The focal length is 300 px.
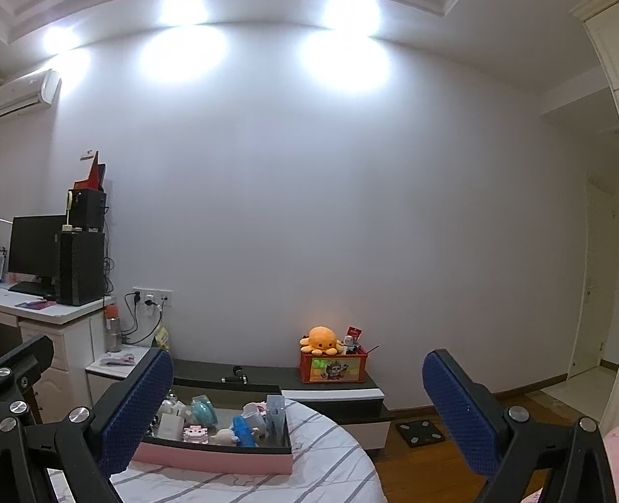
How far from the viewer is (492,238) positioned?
5.796ft

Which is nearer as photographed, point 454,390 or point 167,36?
point 454,390

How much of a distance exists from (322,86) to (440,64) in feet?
3.186

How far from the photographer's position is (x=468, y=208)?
1736 millimetres

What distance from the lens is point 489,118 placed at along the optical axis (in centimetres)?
177.4

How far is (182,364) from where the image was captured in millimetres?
1406

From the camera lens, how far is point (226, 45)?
1.510 m

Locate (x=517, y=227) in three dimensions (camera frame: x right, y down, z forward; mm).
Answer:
(1528, -196, 1802)

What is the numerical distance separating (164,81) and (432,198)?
5.880 ft

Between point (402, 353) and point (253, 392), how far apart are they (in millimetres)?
1320

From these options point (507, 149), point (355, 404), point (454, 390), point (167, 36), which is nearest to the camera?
point (454, 390)

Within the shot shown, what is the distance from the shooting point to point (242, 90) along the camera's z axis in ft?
5.016

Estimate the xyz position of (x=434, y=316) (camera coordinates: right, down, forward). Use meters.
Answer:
(0.771, 0.392, 1.703)

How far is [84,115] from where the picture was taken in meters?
1.381

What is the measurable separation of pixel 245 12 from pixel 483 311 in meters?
2.505

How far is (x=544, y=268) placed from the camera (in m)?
1.850

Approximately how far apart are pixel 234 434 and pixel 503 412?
0.470 meters

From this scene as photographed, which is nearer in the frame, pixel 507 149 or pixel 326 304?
pixel 326 304

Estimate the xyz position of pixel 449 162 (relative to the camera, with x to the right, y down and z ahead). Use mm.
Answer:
(901, -578, 1717)

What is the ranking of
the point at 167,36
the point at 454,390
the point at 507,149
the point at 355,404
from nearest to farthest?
the point at 454,390 → the point at 355,404 → the point at 167,36 → the point at 507,149

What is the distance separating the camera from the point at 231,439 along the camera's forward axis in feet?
1.336

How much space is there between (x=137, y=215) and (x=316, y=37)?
1567 millimetres

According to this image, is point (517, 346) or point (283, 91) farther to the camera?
point (517, 346)
